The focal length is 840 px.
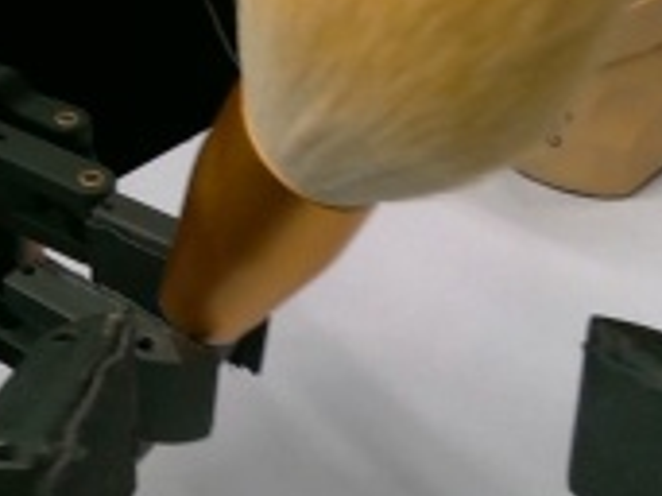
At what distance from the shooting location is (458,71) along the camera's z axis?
0.239ft

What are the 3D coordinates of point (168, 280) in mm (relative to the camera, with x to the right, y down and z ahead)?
(-27, 6, 138)

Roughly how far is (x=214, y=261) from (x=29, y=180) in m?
0.069

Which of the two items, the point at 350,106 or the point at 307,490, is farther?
the point at 307,490

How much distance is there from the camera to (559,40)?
0.073m

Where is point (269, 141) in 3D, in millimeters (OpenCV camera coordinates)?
(-7, -11, 91)

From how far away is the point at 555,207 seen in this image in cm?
35.6

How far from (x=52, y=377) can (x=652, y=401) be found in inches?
2.38

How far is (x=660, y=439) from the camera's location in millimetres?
86

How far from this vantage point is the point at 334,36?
2.96 inches

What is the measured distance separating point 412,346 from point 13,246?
0.164 metres

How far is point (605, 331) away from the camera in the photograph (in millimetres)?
100

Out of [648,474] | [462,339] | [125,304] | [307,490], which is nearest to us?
[648,474]

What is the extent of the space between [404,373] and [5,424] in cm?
23.7

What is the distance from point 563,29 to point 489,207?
30.3cm

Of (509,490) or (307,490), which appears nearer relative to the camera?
(509,490)

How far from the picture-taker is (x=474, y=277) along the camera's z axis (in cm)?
33.3

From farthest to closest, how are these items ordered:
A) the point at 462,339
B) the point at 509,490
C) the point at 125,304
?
the point at 462,339 → the point at 509,490 → the point at 125,304

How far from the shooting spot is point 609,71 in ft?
1.049

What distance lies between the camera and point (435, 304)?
32.7 centimetres

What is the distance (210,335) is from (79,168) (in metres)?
0.056

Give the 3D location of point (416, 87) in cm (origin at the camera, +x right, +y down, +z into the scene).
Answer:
(0.7, -1.4, 7.4)

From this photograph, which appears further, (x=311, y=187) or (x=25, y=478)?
(x=311, y=187)
